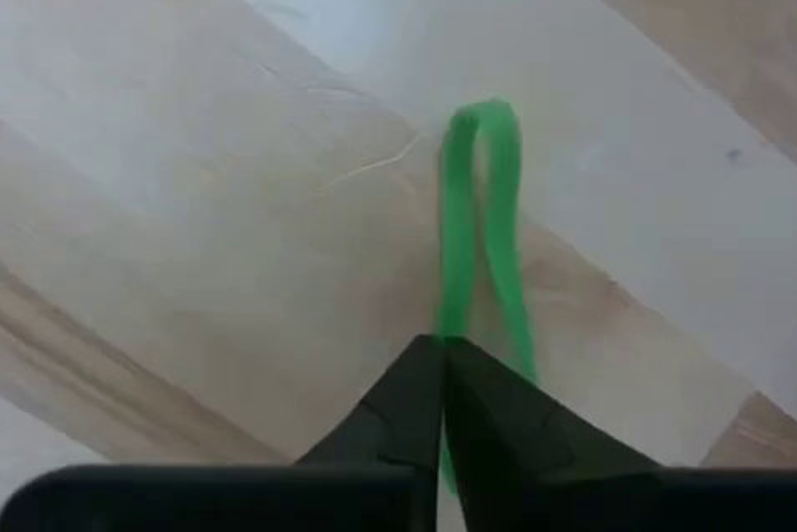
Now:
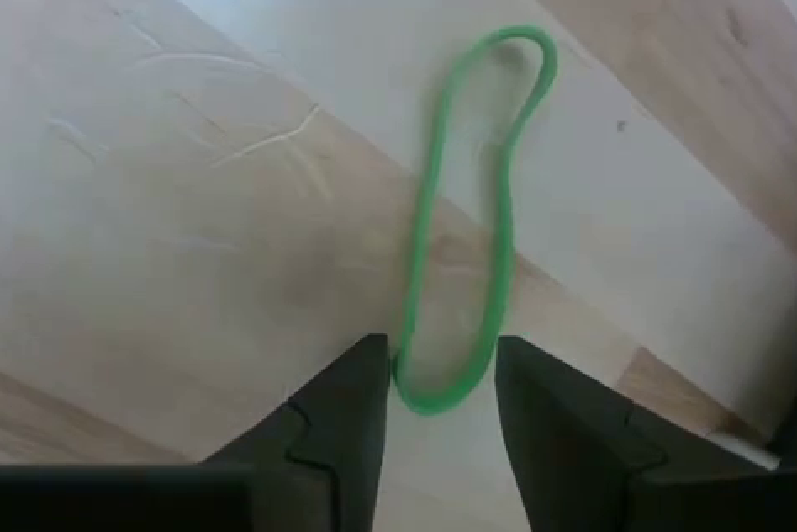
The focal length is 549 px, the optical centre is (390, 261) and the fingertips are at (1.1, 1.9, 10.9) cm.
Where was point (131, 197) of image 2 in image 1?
[251, 213]
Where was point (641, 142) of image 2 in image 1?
[758, 172]
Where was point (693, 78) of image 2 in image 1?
out of view
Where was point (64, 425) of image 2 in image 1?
[185, 413]
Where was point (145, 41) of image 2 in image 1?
[270, 78]
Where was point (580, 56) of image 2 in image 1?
[692, 88]
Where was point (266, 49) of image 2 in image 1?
[371, 85]
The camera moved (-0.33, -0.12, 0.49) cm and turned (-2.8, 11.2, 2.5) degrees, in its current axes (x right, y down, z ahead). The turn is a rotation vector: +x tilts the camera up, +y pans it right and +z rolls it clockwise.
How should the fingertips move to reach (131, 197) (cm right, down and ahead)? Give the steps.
Match in image 1: (251, 213)
Lens distortion: small
Corrected for the turn = (251, 213) rotated by (2.8, -11.2, -2.5) degrees = (125, 190)
Disparity in y = 190 - 197 = -7 px, too small to triangulate
Estimated depth ≈ 9.3 cm
Right of the camera = (x - centre x) * depth / focal length = (131 - 390) * 9.3 / 549 = -4.4 cm
Down from the camera = (y - centre y) * depth / focal length = (197 - 261) * 9.3 / 549 = -1.1 cm
Offset = (right, down, depth) - fingertips = (-4.4, -1.1, 9.3) - (1.1, 1.9, 10.9) = (-5.5, -3.0, -1.6) cm
If I closed now, would that point be between the fingertips? no
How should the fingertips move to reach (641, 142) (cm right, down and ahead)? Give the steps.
Match in image 1: (758, 172)
Lens distortion: small
Corrected for the turn = (758, 172) rotated by (2.8, -11.2, -2.5) degrees = (617, 142)
Disparity in x = 617 - 641 = -24 px
Pixels from centre = 617 - 390 = 227 px
Depth = (focal length * move right - pixels from centre * move ahead) / disparity = (549 * (-0.33) - 227 * 0.49) / (-24) = (-181.17 - 111.23) / (-24) = -292.4 / (-24) = 12.2 cm
Right of the camera = (x - centre x) * depth / focal length = (641 - 390) * 12.2 / 549 = 5.6 cm
Down from the camera = (y - centre y) * depth / focal length = (142 - 261) * 12.2 / 549 = -2.6 cm
Offset = (right, down, depth) - fingertips = (5.6, -2.6, 12.2) - (1.1, 1.9, 10.9) = (4.5, -4.5, 1.3) cm
If I closed now, would that point be between the fingertips? no
